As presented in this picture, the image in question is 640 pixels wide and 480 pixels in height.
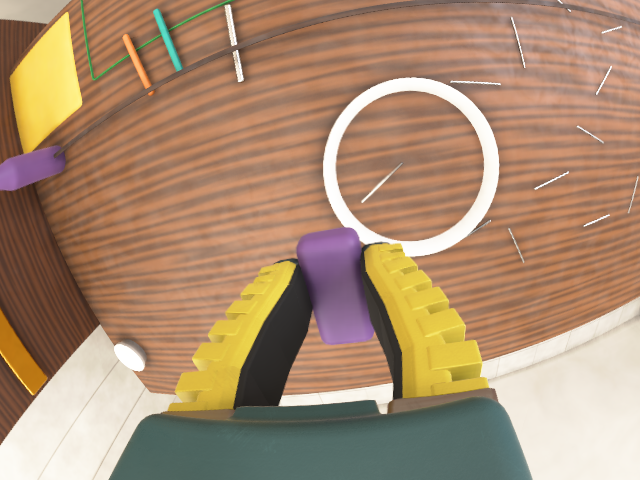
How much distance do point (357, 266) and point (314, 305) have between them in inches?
1.19

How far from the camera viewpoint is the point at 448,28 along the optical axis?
0.312 meters

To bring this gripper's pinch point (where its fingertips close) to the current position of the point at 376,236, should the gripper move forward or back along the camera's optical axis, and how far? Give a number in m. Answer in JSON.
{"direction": "forward", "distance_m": 0.305}

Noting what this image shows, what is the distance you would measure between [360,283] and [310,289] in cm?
2.4

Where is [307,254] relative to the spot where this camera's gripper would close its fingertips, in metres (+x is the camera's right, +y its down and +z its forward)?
(-0.013, -0.014, -0.009)

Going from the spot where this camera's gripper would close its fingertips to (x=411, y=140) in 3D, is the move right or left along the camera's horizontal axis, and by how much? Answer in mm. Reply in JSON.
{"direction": "right", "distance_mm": 122}

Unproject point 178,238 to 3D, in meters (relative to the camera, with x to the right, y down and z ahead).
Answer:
(-0.249, -0.003, 0.477)

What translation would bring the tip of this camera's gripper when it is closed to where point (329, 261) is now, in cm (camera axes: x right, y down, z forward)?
(-0.3, -1.1, -0.9)

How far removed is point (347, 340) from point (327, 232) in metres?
0.059

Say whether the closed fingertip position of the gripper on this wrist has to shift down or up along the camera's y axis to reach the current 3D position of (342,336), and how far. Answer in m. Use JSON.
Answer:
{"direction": "down", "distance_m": 0.030}

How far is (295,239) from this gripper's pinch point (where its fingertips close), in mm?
326

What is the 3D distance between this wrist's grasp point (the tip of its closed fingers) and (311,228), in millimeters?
315

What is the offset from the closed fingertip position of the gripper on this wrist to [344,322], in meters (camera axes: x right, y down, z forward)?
(0.005, 0.021, 0.005)

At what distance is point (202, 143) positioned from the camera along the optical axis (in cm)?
40.8

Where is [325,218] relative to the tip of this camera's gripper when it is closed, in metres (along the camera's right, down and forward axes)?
(0.001, -0.053, 0.304)

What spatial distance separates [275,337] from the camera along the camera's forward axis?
101 millimetres

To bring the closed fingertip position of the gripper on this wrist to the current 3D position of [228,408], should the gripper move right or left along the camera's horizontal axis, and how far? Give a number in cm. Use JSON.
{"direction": "left", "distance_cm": 3.1}

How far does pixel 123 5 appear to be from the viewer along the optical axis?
30.9cm

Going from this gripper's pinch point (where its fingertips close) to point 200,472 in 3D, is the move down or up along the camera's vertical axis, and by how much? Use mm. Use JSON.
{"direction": "down", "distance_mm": 20}

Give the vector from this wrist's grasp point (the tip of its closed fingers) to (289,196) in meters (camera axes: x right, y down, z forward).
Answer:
(-0.053, -0.085, 0.294)
